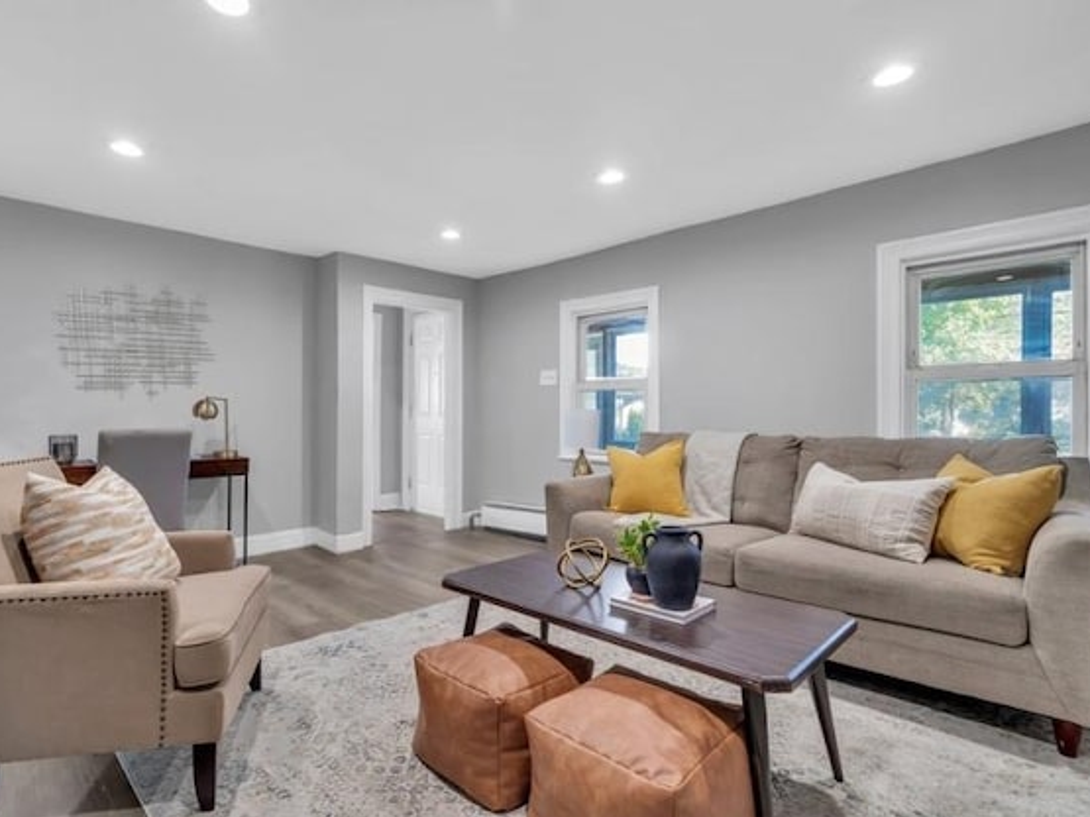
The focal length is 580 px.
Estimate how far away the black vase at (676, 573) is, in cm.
164.8
